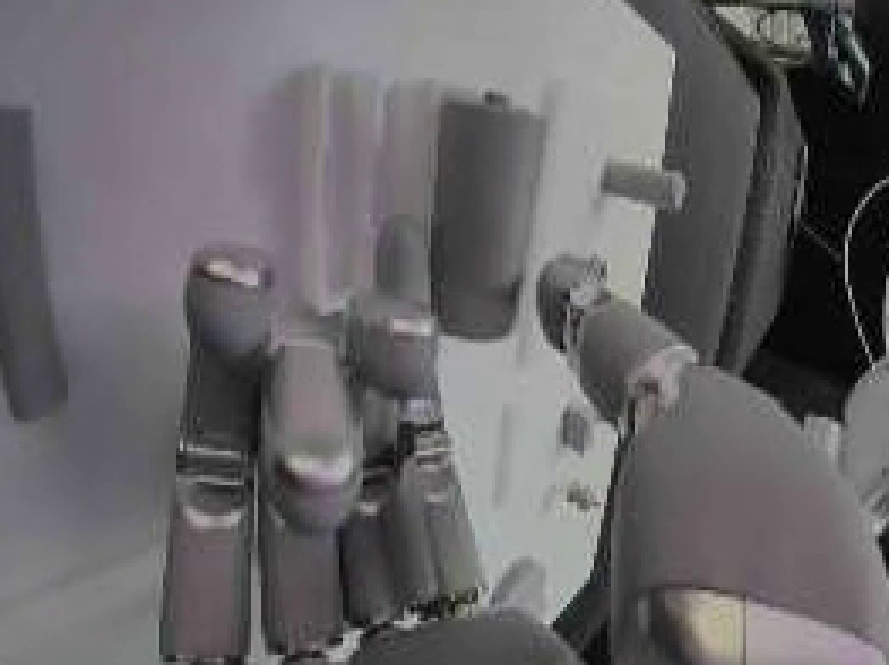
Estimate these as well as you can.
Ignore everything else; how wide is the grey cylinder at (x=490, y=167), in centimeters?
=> About 3.3 centimeters.
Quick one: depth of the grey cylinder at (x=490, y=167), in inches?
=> About 5.3 inches.
